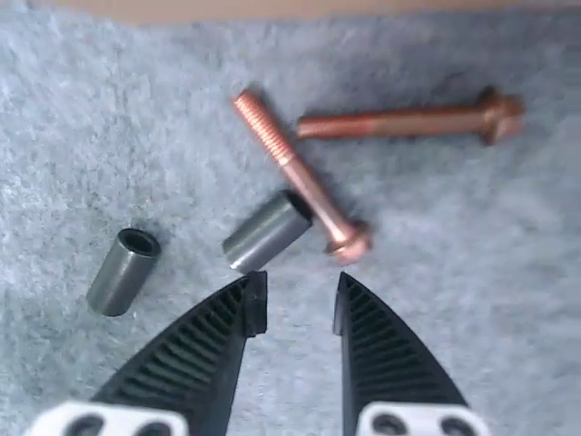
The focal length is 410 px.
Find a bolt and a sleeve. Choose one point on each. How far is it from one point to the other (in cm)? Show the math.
Bolt: at (300, 177), depth ~ 15.1 cm
Sleeve: at (269, 232), depth ~ 15.3 cm
Difference in the image plane ~ 2.4 cm
Depth difference = 15.3 - 15.1 = 0.2 cm
Total distance = sqrt(difference in the image plane**2 + depth difference**2) = sqrt(2.4**2 + 0.2**2) = 2.4 cm
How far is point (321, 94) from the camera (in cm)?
15.1
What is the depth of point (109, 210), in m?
0.170
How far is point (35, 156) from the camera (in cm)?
16.5
